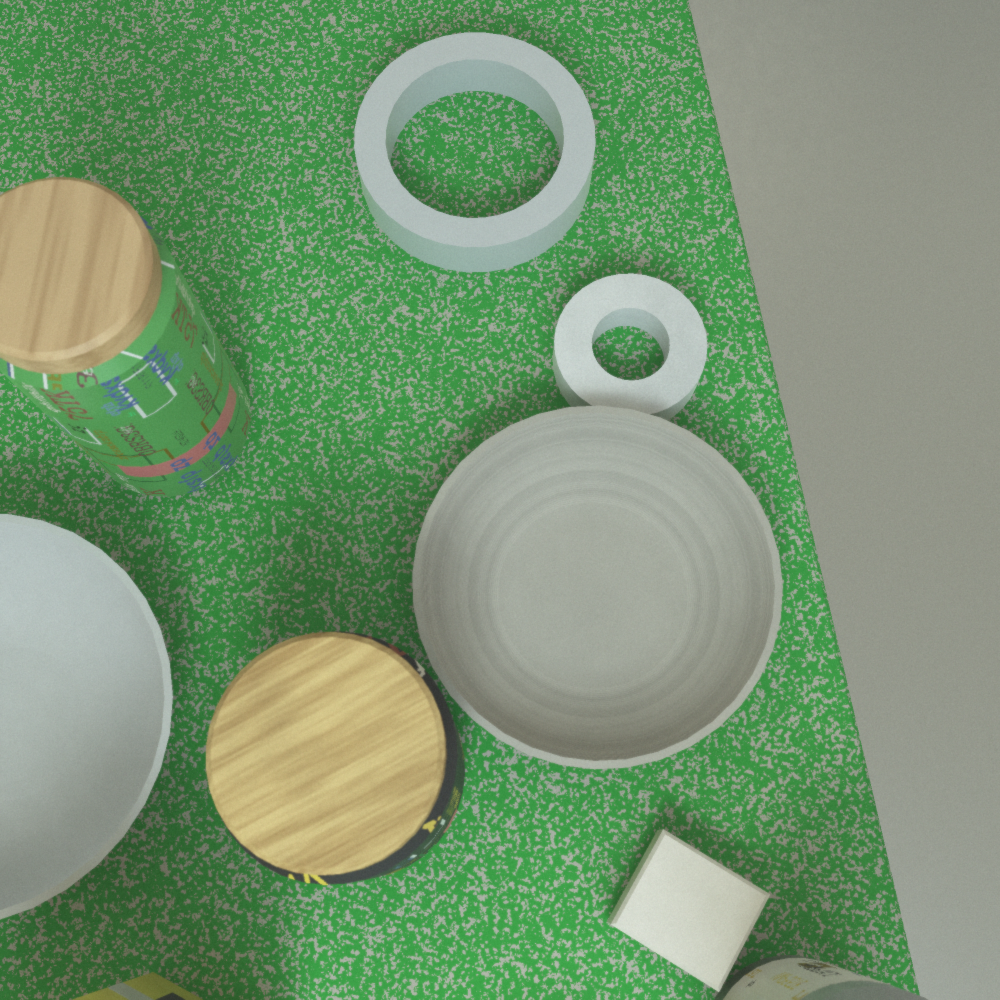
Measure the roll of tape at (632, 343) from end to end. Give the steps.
Real size: about 6.3 cm
Edge pixels: (555, 333), (706, 354)
Apparent size = sqrt((706 - 555)^2 + (354 - 333)^2) = 152 px
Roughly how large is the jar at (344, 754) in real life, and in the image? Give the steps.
Real size: about 7.9 cm
Edge pixels: (209, 787), (456, 728)
Apparent size = sqrt((456 - 209)^2 + (787 - 728)^2) = 254 px
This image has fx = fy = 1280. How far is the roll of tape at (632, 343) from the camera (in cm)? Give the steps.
Depth = focal length * real size / apparent size = 1280 * 6.3 / 152 = 53.1 cm
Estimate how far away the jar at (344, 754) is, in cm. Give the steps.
Depth = focal length * real size / apparent size = 1280 * 7.9 / 254 = 39.8 cm
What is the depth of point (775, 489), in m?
0.529
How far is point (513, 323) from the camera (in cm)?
54.9
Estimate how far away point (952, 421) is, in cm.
123.3
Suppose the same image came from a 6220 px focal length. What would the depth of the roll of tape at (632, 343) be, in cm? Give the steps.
Depth = focal length * real size / apparent size = 6220 * 6.3 / 152 = 257.8 cm
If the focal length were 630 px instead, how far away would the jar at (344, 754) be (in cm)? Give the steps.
Depth = focal length * real size / apparent size = 630 * 7.9 / 254 = 19.6 cm
